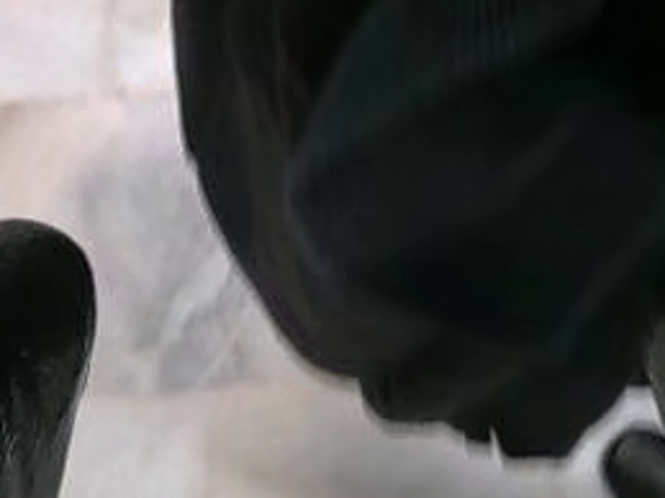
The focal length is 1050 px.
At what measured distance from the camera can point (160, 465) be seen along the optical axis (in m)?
0.73

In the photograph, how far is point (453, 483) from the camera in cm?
72.3

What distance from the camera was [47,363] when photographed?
0.08 m

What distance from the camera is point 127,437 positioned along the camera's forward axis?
73.4 cm

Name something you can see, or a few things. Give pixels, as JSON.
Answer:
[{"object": "shirt", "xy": [537, 80]}]

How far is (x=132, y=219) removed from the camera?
790mm

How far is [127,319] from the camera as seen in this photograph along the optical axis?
762 millimetres

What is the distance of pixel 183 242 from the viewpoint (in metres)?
0.78

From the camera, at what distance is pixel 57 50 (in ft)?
2.73
